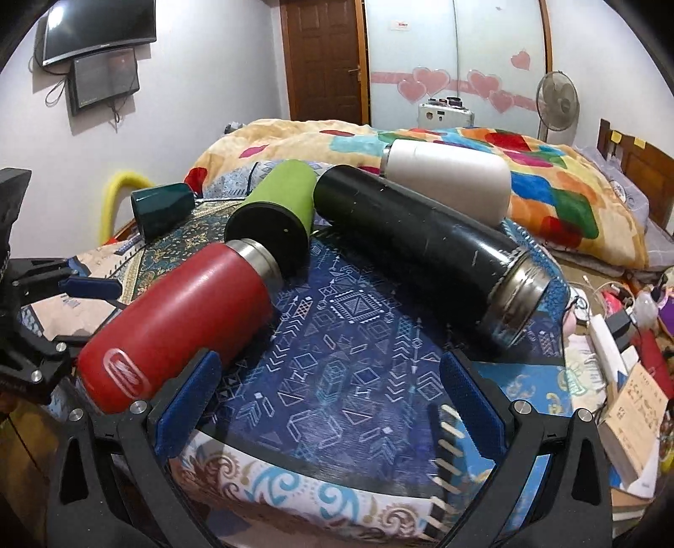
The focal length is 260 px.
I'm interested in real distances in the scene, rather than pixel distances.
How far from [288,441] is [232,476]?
0.113ft

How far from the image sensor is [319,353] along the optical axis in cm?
14.7

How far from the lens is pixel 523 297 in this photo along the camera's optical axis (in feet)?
0.338

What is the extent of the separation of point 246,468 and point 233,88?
7.585 ft

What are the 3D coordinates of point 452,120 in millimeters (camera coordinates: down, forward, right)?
(-1003, 1289, 777)

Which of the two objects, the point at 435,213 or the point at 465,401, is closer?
the point at 465,401

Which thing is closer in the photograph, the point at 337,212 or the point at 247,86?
the point at 337,212

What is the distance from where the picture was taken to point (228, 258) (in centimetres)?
13.3

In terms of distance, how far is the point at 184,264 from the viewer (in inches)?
5.11

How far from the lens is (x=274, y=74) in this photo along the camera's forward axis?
2.029m

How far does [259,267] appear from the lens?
143mm

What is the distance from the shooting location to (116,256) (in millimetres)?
274

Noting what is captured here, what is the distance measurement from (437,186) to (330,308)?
16.0 cm

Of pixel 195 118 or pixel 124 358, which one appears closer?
pixel 124 358

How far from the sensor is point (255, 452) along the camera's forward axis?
10.0 centimetres

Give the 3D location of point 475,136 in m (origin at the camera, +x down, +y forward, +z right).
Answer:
(-0.541, 0.765, 0.554)

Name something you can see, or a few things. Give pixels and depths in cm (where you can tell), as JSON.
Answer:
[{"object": "black flask", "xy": [421, 249], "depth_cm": 14.7}, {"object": "white flask", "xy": [447, 177], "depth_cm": 22.0}, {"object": "fan", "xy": [556, 101]}, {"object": "green flask", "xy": [274, 211], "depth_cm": 17.0}, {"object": "colourful quilt", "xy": [544, 190], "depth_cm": 48.1}, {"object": "red flask", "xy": [177, 321], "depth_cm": 10.5}]

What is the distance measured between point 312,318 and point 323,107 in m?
2.776
